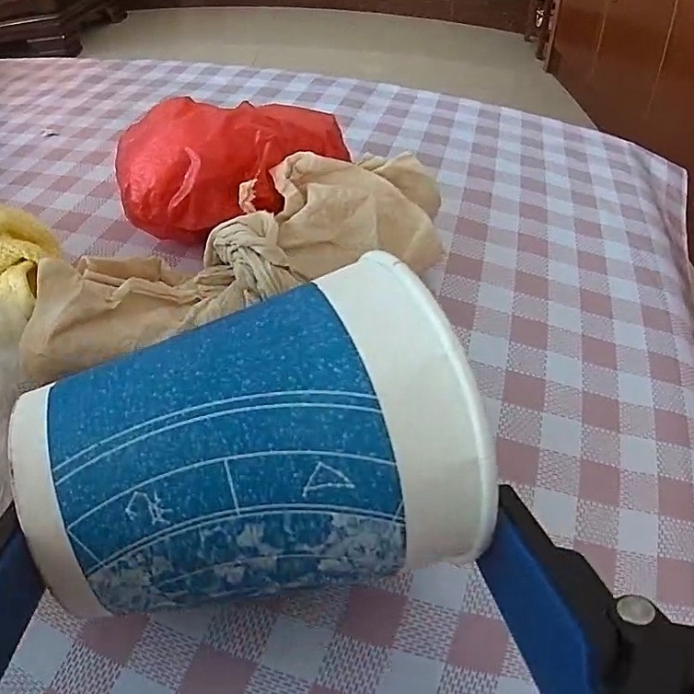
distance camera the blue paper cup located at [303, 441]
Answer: 0.094m
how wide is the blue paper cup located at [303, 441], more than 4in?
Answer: No
